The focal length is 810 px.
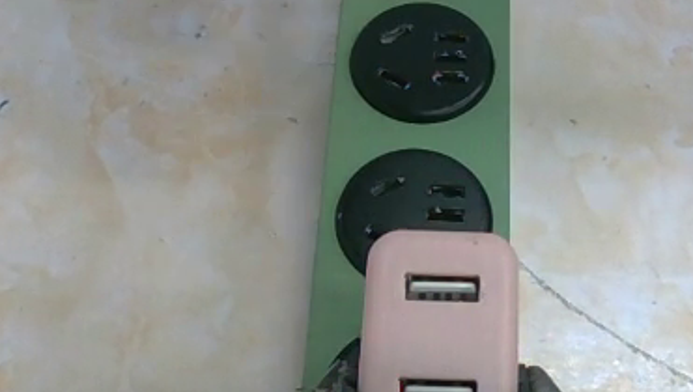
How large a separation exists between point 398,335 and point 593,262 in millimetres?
104

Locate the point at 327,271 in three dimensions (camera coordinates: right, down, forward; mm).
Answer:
(-4, 18, 189)

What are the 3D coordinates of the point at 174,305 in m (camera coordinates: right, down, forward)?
(-0.044, 0.029, 0.216)

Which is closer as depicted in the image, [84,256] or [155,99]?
[84,256]

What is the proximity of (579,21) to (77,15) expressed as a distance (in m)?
0.154

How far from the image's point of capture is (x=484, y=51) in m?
0.205

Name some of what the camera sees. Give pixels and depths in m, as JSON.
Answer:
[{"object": "seated pink plug", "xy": [438, 350], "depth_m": 0.125}]

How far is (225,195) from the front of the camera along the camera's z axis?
0.231 meters

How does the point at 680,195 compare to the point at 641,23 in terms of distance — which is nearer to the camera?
the point at 680,195

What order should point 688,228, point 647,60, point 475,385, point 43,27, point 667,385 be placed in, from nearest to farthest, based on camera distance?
point 475,385
point 667,385
point 688,228
point 647,60
point 43,27

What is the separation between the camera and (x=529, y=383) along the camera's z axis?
129 mm

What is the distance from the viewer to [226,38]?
25.6 cm

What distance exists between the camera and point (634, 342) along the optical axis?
0.201 metres

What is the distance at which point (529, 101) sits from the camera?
23.8 centimetres

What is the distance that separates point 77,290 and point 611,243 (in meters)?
0.144

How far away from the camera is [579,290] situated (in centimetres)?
20.9

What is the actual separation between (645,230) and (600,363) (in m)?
0.041

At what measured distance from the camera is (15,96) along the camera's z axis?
25.1cm
